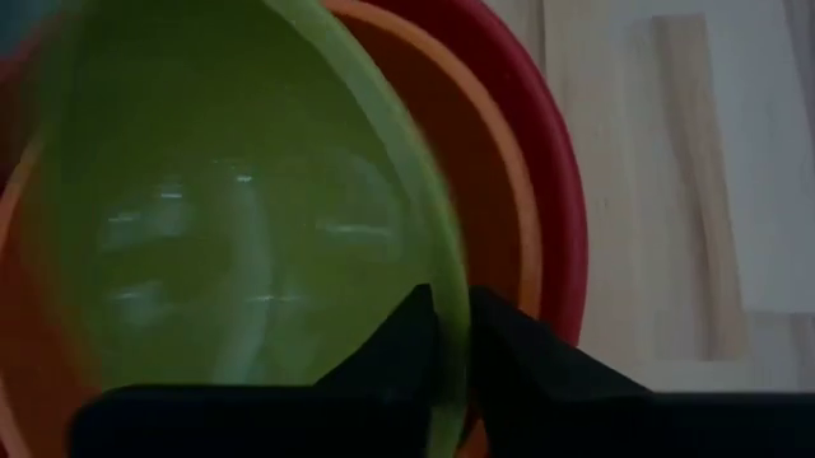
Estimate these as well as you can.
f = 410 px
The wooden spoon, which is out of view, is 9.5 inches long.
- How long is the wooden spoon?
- 9.5 inches
- how far the green bowl at [243, 229] from gripper fingers
- Around 8.5 cm
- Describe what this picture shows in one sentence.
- A dim close-up shows a green bowl nested with an orange one and a red one on a light wooden surface, with dark gripper fingers at the green bowl's rim.
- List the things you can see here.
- Green, orange and red bowls, a wooden surface, dark gripper fingers
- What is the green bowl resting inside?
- The green bowl is inside the orange bowl.
